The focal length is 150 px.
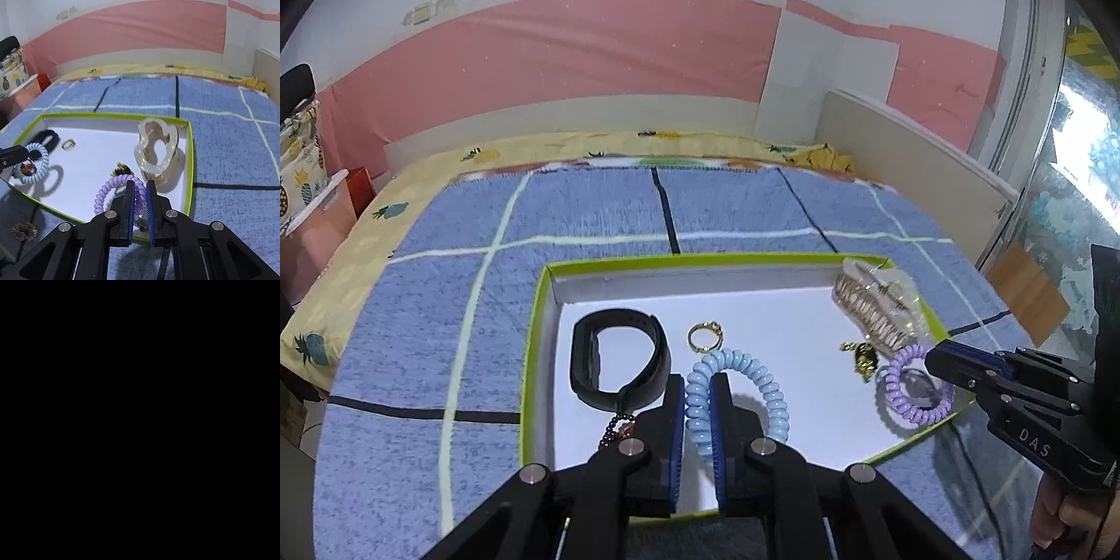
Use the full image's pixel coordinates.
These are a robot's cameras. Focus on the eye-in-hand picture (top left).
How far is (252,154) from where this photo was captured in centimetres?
17.9

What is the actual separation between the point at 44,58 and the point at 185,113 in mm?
1879

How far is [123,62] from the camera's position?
1.257 metres

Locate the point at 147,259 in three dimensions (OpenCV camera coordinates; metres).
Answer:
(0.007, 0.108, 0.103)

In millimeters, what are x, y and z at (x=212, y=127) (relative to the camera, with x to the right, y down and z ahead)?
(120, -22, 226)

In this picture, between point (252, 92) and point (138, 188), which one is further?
point (252, 92)

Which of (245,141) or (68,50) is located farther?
(68,50)

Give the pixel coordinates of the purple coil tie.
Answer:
(111, 191)

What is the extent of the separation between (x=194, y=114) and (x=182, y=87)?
96 millimetres

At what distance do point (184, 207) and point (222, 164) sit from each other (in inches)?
3.50

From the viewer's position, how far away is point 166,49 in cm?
109.0

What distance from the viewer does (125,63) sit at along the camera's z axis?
4.154 ft

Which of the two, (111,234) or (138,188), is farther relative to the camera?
(138,188)

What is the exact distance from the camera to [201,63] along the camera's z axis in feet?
3.562

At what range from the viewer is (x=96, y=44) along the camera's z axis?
116.5 cm

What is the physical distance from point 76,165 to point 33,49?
198.8 cm

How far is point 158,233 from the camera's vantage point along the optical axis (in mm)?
64

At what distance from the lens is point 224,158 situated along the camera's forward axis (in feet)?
0.589
